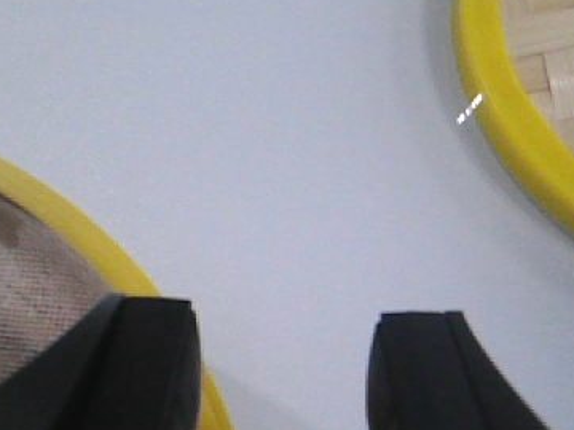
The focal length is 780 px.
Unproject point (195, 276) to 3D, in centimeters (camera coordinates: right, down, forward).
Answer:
(-3.4, 2.2, 28.9)

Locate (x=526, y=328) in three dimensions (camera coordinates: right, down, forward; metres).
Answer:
(0.089, 0.042, 0.294)

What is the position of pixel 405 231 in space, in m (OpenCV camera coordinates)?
(0.046, 0.006, 0.303)

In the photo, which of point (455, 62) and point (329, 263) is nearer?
point (329, 263)

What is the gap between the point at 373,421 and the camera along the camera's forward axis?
0.104 metres

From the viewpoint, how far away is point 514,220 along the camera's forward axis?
0.308 meters

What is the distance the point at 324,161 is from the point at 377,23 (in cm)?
7.1

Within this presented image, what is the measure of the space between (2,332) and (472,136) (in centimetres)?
19.4

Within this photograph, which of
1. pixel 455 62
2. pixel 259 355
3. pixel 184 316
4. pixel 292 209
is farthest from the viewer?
pixel 455 62

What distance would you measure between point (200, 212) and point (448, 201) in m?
0.098

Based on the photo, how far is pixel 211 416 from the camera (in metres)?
0.218

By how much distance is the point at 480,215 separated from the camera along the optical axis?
1.010 feet

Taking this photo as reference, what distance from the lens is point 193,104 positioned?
0.313 metres

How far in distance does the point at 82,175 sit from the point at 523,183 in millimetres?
171

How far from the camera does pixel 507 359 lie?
0.290 meters

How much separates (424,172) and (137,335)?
0.223 metres

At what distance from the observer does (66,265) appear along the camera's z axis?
230mm

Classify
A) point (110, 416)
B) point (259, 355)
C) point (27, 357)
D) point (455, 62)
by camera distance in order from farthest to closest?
point (455, 62) > point (259, 355) > point (27, 357) > point (110, 416)

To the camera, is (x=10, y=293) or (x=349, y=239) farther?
(x=349, y=239)

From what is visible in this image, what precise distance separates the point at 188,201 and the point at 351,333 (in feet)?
0.258

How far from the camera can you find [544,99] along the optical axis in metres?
0.300

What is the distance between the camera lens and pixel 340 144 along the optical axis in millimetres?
313

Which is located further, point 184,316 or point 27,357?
point 27,357
